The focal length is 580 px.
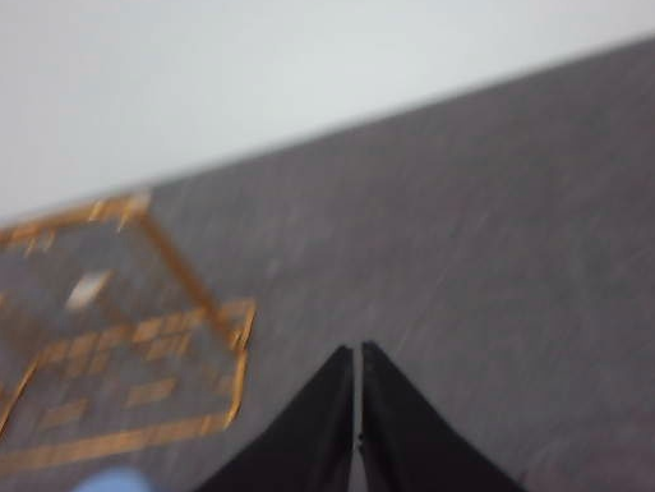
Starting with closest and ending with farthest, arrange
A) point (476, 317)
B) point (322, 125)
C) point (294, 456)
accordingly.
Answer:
1. point (294, 456)
2. point (476, 317)
3. point (322, 125)

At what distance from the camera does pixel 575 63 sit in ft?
2.280

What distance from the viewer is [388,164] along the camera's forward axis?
655mm

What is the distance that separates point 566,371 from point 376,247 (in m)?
0.216

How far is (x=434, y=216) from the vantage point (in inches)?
21.67

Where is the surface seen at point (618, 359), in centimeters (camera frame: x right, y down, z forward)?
(18.9, 7.4, 37.0)

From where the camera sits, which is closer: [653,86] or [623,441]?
[623,441]

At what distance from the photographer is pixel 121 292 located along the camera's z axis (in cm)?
63.2

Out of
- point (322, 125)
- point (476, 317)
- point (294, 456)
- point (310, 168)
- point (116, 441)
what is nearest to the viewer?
point (294, 456)

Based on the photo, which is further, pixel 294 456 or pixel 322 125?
pixel 322 125

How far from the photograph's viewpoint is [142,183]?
0.844 meters

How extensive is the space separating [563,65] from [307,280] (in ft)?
1.420

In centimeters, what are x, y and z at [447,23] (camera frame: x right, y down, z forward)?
(14.5, -26.8, 68.4)

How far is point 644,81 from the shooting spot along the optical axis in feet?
2.003

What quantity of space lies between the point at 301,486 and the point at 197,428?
0.402 meters

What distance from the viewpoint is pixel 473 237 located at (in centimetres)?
50.9

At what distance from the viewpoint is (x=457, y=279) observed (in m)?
0.476

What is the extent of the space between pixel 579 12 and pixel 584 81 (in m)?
0.088

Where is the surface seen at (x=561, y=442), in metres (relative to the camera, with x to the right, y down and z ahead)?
(0.139, 0.117, 0.343)

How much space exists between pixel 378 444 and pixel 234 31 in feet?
2.262

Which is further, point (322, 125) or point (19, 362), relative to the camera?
point (322, 125)

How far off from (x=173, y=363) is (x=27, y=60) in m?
0.469

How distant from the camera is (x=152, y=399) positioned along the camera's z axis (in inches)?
19.32
